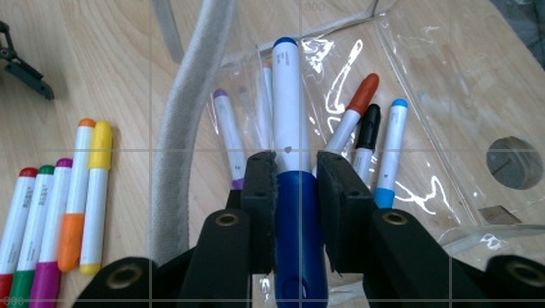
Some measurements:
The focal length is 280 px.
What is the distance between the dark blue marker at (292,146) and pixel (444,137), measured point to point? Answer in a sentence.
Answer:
The 3D distance between the dark blue marker at (292,146) and pixel (444,137) comes to 206 mm.
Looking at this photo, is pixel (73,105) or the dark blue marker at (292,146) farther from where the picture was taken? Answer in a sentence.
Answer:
Checking pixel (73,105) against the dark blue marker at (292,146), the farther from the camera turns out to be pixel (73,105).
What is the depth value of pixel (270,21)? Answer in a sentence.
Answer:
As far as I can tell, pixel (270,21) is 297 mm from the camera.
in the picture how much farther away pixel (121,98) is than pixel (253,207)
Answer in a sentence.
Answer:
Seen from the camera, pixel (121,98) lies further off than pixel (253,207) by about 202 mm.
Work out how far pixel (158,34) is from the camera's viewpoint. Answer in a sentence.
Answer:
The estimated depth of pixel (158,34) from the camera is 296 mm.
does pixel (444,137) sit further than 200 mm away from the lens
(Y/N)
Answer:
Y
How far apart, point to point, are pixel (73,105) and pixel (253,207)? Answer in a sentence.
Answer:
A straight line from pixel (73,105) to pixel (253,207) would be 286 mm long.
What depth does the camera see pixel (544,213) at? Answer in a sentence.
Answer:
The scene depth at pixel (544,213) is 246 mm.
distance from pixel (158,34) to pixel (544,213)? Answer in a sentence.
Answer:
The distance of pixel (158,34) from pixel (544,213) is about 407 mm.
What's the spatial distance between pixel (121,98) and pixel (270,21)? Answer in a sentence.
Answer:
The Euclidean distance from pixel (121,98) to pixel (270,21) measures 173 mm.
